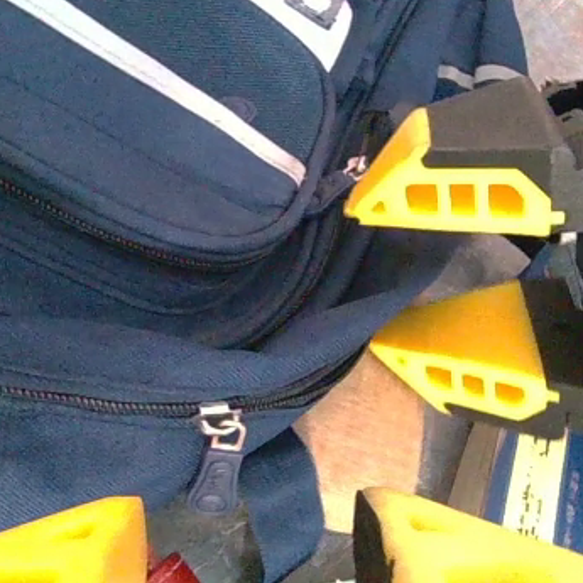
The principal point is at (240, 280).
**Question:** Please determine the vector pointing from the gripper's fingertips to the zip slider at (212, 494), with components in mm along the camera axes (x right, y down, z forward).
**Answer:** (-9, 24, 90)

